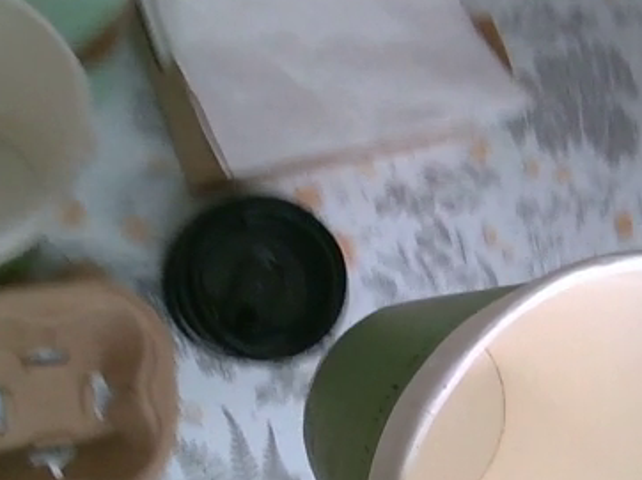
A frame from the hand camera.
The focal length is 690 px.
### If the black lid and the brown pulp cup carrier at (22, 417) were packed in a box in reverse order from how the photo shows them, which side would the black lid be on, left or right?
left

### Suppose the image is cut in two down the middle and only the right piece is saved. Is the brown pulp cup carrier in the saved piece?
no

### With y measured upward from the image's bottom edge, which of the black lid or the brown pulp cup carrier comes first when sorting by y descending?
the black lid

